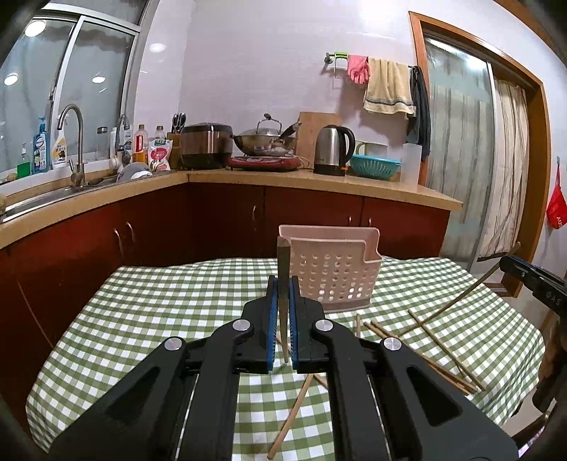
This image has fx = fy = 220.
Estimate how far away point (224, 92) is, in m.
1.25
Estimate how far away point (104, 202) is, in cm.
46.5
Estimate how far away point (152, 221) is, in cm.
69.6
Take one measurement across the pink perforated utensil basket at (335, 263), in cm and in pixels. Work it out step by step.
Actual size ≈ 15.6 cm
Opposite edges: (328, 311), (331, 226)
Size in the image = √((331 − 328)² + (311 − 226)²) = 85 px
